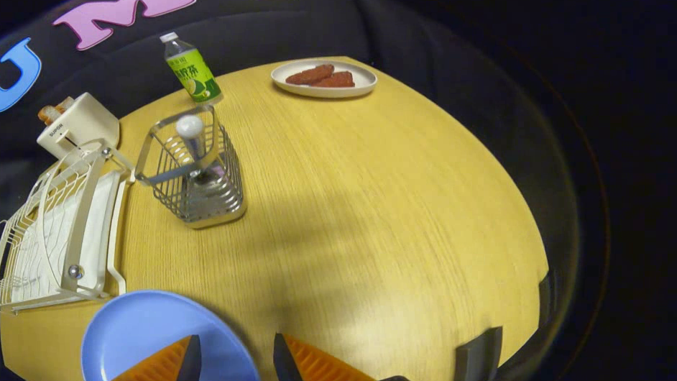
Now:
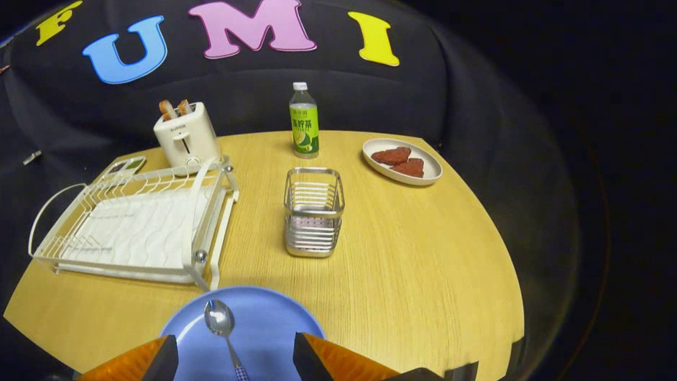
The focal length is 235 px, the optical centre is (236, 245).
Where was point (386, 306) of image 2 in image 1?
[341, 270]
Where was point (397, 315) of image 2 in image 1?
[361, 281]
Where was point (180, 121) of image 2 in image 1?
[57, 122]
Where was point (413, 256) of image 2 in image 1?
[366, 185]
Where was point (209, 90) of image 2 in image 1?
[94, 78]
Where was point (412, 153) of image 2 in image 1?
[335, 68]
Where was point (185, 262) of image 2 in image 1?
[58, 283]
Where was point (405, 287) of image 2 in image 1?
[365, 235]
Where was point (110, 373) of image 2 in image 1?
on the gripper
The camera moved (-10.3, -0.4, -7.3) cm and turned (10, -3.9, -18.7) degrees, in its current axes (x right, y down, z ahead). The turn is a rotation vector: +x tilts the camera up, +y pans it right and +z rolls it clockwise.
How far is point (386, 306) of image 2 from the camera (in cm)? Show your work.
Same point in image 1: (341, 270)
Lens distortion: too large to triangulate
Estimated depth ≈ 24.0 cm
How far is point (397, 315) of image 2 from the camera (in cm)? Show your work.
Same point in image 1: (361, 281)
Lens distortion: too large to triangulate
Estimated depth ≈ 22.6 cm
